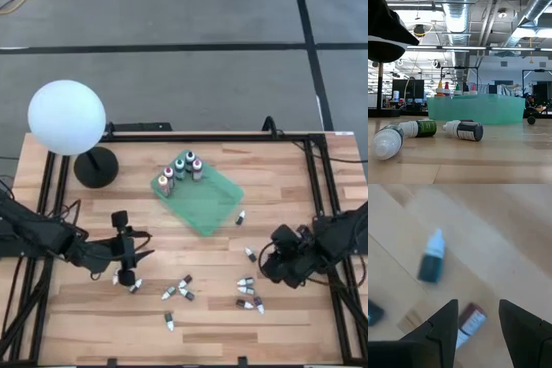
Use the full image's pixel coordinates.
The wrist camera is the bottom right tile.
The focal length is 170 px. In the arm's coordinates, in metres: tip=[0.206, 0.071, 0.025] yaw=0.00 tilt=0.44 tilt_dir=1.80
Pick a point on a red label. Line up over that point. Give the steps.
Red label: pixel (470, 321)
Going straight down, the gripper lands at: (480, 300)
Error right in the picture ≈ -0.008 m
Error up in the picture ≈ -0.016 m
Picture right, in the arm's axes = (cos(yaw), sin(yaw)) = (cos(0.00), sin(0.00)) = (1.000, 0.000)
Picture up, in the arm's axes = (-sin(yaw), cos(yaw)) = (0.000, 1.000)
Move = error right × picture right + error up × picture up = -0.008 × (1.000, 0.000) + (-0.016) × (0.000, 1.000) = (-0.008, -0.016) m
Target = tip + move = (0.206, 0.071) + (-0.008, -0.016) = (0.198, 0.055) m
Length of the move = √((-0.008)² + (-0.016)²) = 0.018 m
Already lined up (within 0.02 m)? 0.018 < 0.02, so yes
